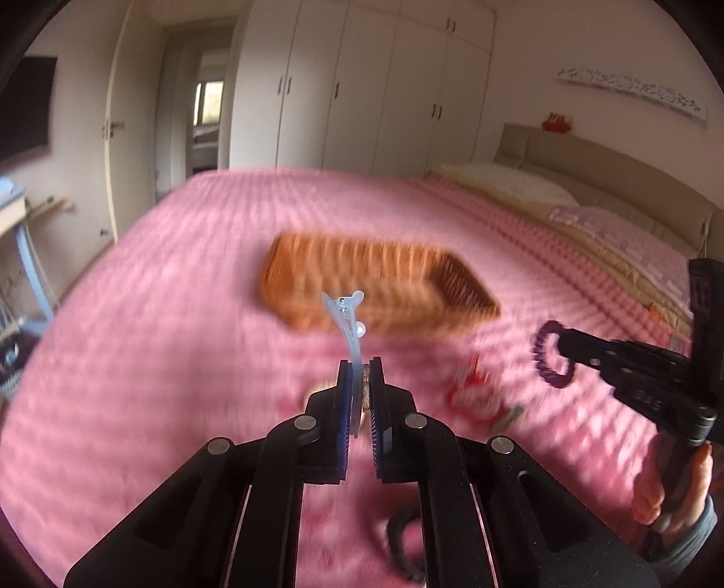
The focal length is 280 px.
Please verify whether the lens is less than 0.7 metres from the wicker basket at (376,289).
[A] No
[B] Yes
[B]
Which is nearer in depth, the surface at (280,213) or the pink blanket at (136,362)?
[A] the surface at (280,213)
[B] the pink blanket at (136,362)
[B]
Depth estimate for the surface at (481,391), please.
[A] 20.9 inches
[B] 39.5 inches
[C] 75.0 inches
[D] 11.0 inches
[D]
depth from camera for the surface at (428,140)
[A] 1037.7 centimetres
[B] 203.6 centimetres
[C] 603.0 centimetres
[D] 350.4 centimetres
[B]
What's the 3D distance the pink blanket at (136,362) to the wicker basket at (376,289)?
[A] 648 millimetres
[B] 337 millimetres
[B]
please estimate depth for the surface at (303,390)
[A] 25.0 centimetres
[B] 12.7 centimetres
[A]
